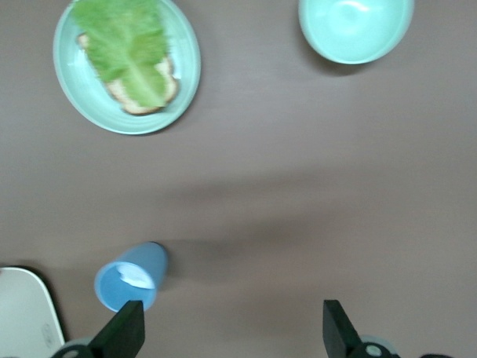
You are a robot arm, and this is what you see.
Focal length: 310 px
how to center the jaws on the green plate near (x=84, y=89)? left or right, up or down, how much
a) right: 23.8 cm, then up: 18.7 cm b) left: 23.8 cm, then down: 18.7 cm c) left: 23.8 cm, then up: 18.7 cm d) right: 23.8 cm, then down: 18.7 cm

c)

Before approaching the green bowl near (x=351, y=31), how far must I move horizontally and vertically to be lined up?
a) right: 14.8 cm, then down: 26.5 cm b) left: 14.8 cm, then down: 26.5 cm c) right: 14.8 cm, then up: 26.5 cm d) left: 14.8 cm, then up: 26.5 cm

c)

What lateral offset separates the blue cup from the gripper's fingertips?
a) right: 17.5 cm b) left: 17.5 cm

b)

Find the distance between the green plate near (x=84, y=89) and the camera.
a) 44.2 cm b) 24.1 cm

a)

